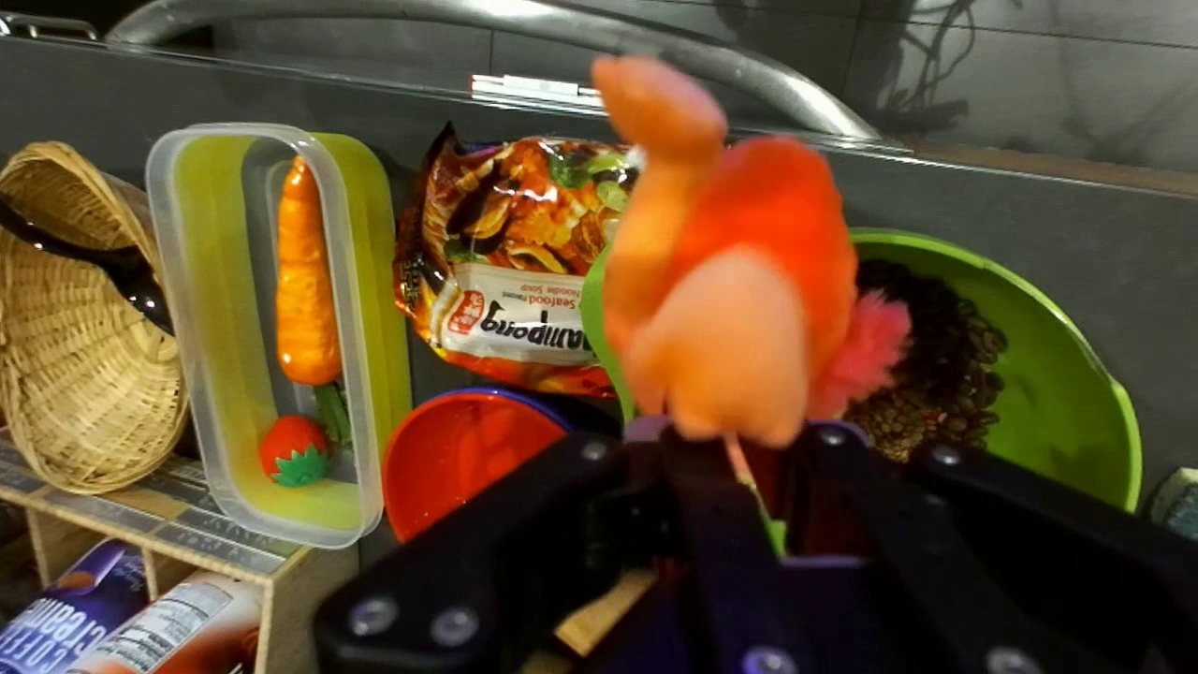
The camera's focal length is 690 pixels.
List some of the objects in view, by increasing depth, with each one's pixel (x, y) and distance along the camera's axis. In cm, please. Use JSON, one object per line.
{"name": "green bowl", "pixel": [1064, 418], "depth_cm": 28.5}
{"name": "instant noodle packet", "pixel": [497, 244], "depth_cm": 33.9}
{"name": "clear plastic container", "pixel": [213, 190], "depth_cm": 38.7}
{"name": "toy carrot", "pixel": [308, 350], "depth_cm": 39.3}
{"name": "red bowl", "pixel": [451, 447], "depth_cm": 41.2}
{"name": "toy strawberry", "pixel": [296, 451], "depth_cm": 42.1}
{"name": "wooden box", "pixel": [178, 528], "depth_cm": 43.2}
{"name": "purple chip can", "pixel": [107, 586], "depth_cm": 43.8}
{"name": "black spoon", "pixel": [127, 270], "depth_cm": 44.1}
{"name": "wicker basket", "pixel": [93, 394], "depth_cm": 48.4}

